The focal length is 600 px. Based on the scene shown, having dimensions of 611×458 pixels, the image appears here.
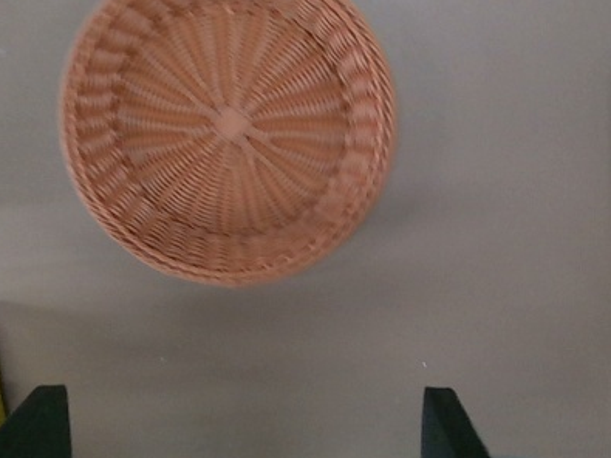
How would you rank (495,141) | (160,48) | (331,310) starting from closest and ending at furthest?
1. (160,48)
2. (495,141)
3. (331,310)

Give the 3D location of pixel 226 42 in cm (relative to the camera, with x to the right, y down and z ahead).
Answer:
(-7.3, -17.3, 54.9)

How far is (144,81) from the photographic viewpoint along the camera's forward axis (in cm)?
55.6

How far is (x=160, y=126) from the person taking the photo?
1.857 feet

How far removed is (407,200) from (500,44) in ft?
0.564

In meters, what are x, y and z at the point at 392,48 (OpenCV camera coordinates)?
(0.082, -0.171, 0.562)

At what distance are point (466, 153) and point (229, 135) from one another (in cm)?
23.1

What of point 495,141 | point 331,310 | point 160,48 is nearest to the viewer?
point 160,48

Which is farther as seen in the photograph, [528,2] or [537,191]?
[537,191]

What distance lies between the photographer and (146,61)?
21.68 inches

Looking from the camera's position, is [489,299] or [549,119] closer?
[549,119]

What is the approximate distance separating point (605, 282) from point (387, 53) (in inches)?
12.78

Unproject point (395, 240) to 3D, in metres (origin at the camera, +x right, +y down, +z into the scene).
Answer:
(0.090, 0.011, 0.607)

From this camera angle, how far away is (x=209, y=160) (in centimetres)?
57.4

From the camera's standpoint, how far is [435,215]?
0.602m

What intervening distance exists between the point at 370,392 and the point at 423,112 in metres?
0.298

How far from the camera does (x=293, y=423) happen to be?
2.148ft

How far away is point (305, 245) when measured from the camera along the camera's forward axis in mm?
567

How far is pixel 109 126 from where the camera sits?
0.555 meters

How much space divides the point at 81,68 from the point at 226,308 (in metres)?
0.272

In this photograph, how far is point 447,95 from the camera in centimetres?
57.3

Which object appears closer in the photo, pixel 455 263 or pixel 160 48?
pixel 160 48

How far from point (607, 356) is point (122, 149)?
1.775 ft
